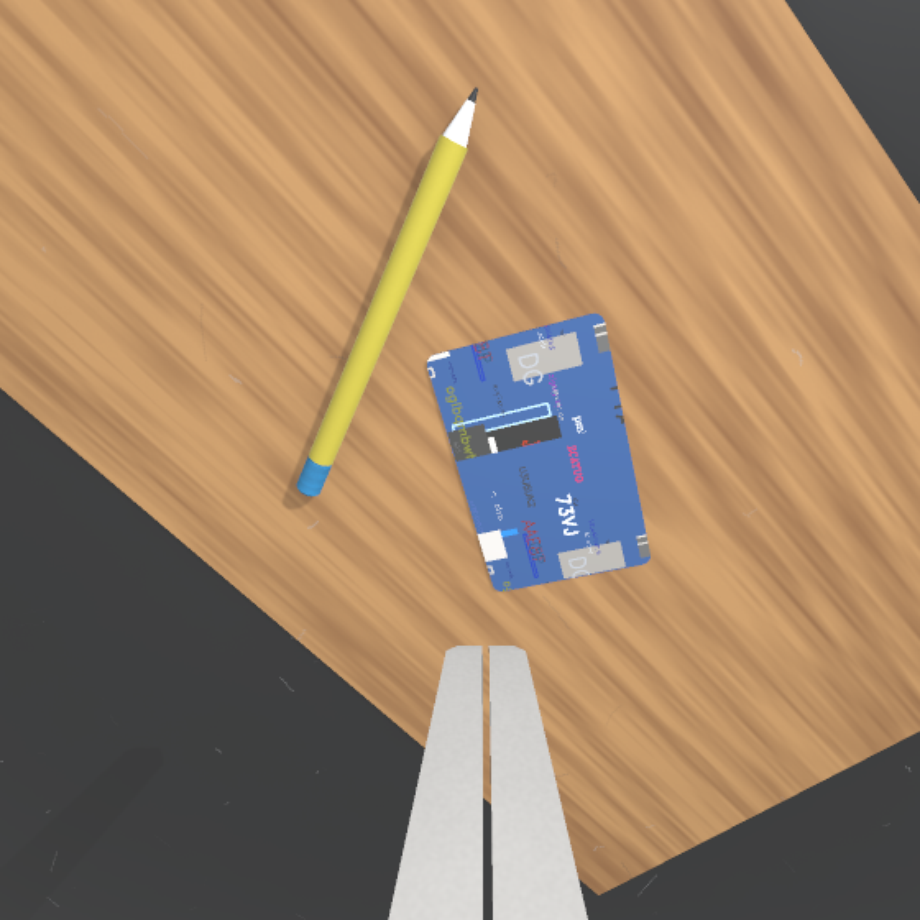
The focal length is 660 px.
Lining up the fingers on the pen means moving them 0.027 meters left and 0.035 meters up.
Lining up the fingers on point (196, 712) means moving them 0.113 meters left and 0.131 meters down.
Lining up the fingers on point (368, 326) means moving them 0.033 meters left and 0.026 meters up.
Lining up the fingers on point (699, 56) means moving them 0.052 meters right and 0.093 meters up.
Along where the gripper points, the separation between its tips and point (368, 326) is 0.107 meters.
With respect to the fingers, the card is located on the right.
